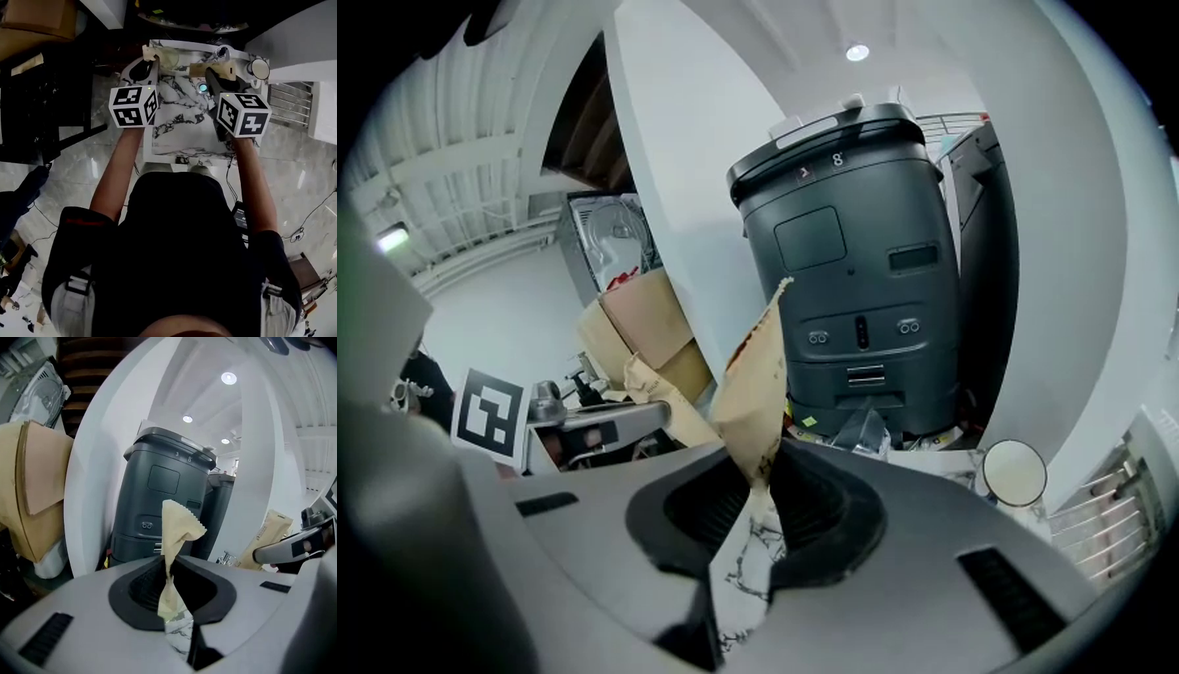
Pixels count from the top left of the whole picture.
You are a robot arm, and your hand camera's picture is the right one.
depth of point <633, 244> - 1.15m
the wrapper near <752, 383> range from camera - 0.08m
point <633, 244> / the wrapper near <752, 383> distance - 1.54m
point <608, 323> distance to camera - 0.48m
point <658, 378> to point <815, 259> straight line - 0.41m
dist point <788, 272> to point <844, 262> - 0.14m
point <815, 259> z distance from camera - 0.44m
